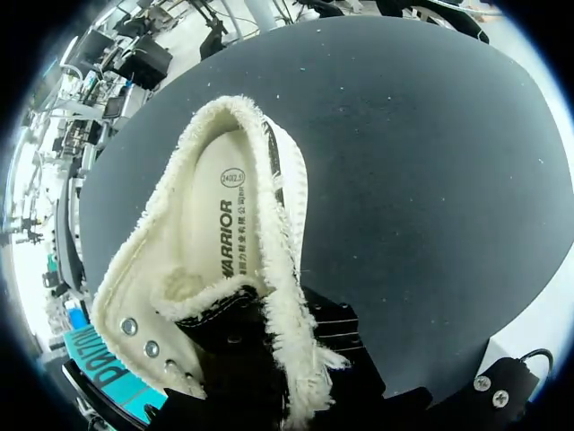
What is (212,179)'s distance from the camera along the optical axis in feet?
0.35

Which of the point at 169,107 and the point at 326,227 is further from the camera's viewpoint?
the point at 169,107

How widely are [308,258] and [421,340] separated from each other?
120mm

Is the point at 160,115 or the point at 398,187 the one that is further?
the point at 160,115

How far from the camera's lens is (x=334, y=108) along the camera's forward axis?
0.12 m

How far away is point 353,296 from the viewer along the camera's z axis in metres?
0.12

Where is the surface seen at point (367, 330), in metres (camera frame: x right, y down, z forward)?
(0.055, 0.080, 0.114)

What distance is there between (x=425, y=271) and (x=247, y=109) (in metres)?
0.15

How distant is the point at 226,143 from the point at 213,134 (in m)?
0.01

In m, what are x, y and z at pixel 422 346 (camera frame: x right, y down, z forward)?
(0.108, 0.104, 0.103)

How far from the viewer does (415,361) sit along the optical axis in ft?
0.34

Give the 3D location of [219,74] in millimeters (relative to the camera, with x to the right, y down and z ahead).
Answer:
(-72, -145, 135)

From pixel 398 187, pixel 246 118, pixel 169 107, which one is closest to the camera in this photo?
pixel 246 118

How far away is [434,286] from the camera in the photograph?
0.10 meters

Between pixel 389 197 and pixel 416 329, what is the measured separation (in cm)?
10.5

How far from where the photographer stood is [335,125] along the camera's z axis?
11.6 cm

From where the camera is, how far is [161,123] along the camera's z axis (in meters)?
0.15

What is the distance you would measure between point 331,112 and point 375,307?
0.457 feet

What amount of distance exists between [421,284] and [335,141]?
0.381 ft

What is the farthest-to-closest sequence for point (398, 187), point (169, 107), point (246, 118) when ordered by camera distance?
point (169, 107)
point (398, 187)
point (246, 118)

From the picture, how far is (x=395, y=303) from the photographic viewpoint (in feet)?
0.36

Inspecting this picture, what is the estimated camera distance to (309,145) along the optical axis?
0.12 metres

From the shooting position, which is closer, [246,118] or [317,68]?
[246,118]
